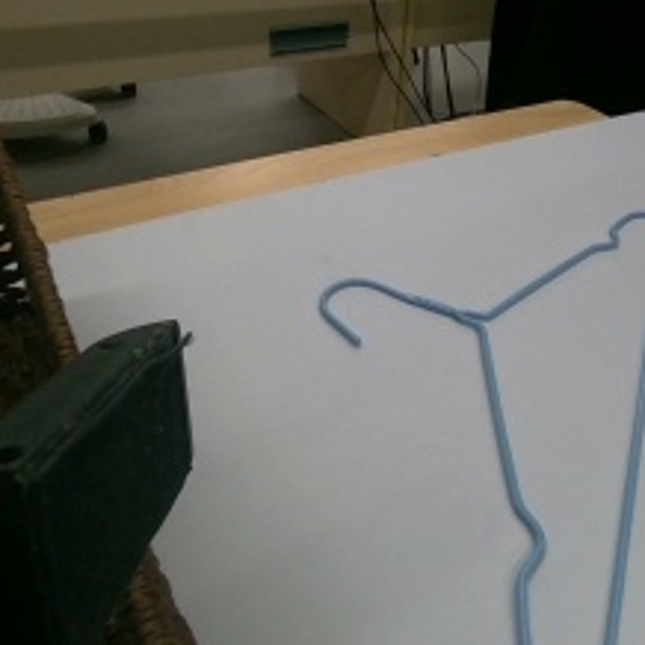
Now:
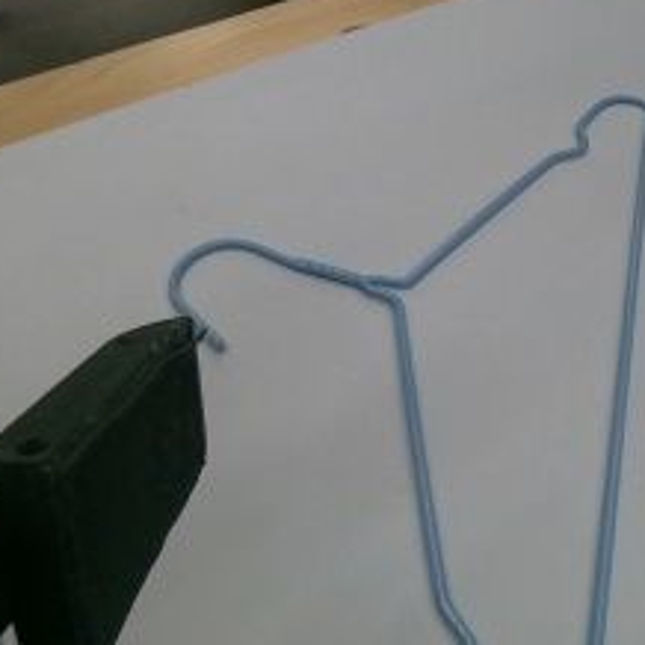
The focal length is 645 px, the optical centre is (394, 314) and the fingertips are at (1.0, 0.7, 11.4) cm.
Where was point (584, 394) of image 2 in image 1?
[617, 398]
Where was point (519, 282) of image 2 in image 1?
[568, 324]
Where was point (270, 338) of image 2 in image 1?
[392, 342]
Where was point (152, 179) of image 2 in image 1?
[302, 237]
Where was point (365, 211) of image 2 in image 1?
[456, 270]
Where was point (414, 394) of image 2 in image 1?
[494, 385]
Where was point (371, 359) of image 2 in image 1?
[462, 362]
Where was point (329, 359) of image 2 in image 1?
[434, 358]
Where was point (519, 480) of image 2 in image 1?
[570, 444]
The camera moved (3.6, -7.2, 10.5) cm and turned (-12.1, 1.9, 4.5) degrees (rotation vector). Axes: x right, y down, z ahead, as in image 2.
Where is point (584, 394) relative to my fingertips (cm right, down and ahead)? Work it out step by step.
Match in image 1: (617, 398)
Lens distortion: small
With the camera's turn undone = (617, 398) rotated by (12.1, -1.9, -4.5) degrees = (593, 244)
Parallax in y = 244 - 394 = -150 px
Pixels from centre = 244 - 314 = -70 px
Depth = (focal length * move down - pixels from centre * move ahead) / parallax = (645 * (-7.2) - (-70) * 10.5) / (-150) = (-4644 - (-735)) / (-150) = -3909 / (-150) = 26.1 cm
Right of the camera = (x - centre x) * depth / focal length = (584 - 394) * 26.1 / 645 = 7.7 cm
Down from the camera = (y - centre y) * depth / focal length = (394 - 314) * 26.1 / 645 = 3.2 cm
From the fingertips = (right, down, depth) - fingertips = (7.7, 3.2, 26.1) - (1.0, 0.7, 11.4) = (6.7, 2.5, 14.7) cm
Would closing now pinch that exact spot? no
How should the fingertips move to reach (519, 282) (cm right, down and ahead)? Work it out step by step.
Match in image 1: (568, 324)
Lens distortion: small
With the camera's turn undone = (568, 324) rotated by (12.1, -1.9, -4.5) degrees = (544, 174)
Parallax in y = 174 - 282 = -108 px
Pixels from centre = 174 - 314 = -140 px
Depth = (focal length * move down - pixels from centre * move ahead) / parallax = (645 * (-7.2) - (-140) * 10.5) / (-108) = (-4644 - (-1470)) / (-108) = -3174 / (-108) = 29.4 cm
Right of the camera = (x - centre x) * depth / focal length = (519 - 394) * 29.4 / 645 = 5.7 cm
Down from the camera = (y - centre y) * depth / focal length = (282 - 314) * 29.4 / 645 = -1.5 cm
From the fingertips = (right, down, depth) - fingertips = (5.7, -1.5, 29.4) - (1.0, 0.7, 11.4) = (4.7, -2.2, 18.0) cm
Would closing now pinch that exact spot? no
